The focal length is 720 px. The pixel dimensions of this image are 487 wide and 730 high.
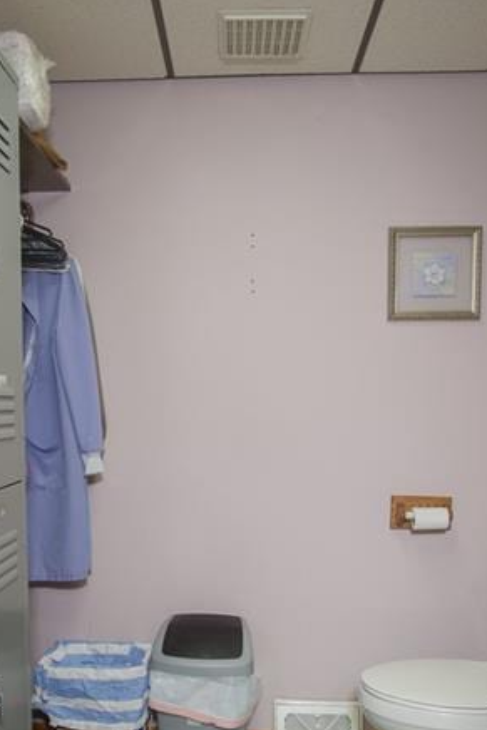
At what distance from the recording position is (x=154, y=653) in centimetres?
239

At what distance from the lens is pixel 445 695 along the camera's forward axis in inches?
78.8

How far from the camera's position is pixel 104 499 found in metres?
2.66

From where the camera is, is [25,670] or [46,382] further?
[46,382]

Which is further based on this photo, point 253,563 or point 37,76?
point 253,563

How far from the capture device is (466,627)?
2.62 meters

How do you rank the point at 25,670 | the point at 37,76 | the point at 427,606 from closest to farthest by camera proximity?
the point at 25,670 < the point at 37,76 < the point at 427,606

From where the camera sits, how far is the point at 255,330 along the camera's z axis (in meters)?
2.70

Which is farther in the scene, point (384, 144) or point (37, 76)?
point (384, 144)

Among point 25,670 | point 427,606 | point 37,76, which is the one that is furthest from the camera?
point 427,606

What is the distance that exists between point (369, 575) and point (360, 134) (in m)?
1.60

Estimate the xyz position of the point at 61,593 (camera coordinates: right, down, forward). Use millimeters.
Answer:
(-701, 877, 2628)

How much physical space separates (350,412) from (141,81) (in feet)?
4.64

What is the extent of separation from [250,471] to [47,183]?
1258mm

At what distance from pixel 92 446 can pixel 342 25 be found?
1.55 metres

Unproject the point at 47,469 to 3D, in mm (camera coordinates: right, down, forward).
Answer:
(-707, 379, 2525)

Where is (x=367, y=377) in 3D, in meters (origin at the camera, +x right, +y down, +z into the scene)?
(0.45, 0.06, 2.70)

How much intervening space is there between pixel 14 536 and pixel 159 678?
957mm

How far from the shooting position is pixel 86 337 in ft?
8.31

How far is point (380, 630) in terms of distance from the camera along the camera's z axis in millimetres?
2627

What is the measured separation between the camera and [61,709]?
7.77ft

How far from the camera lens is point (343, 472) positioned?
2.68 meters

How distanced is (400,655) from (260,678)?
0.54 meters
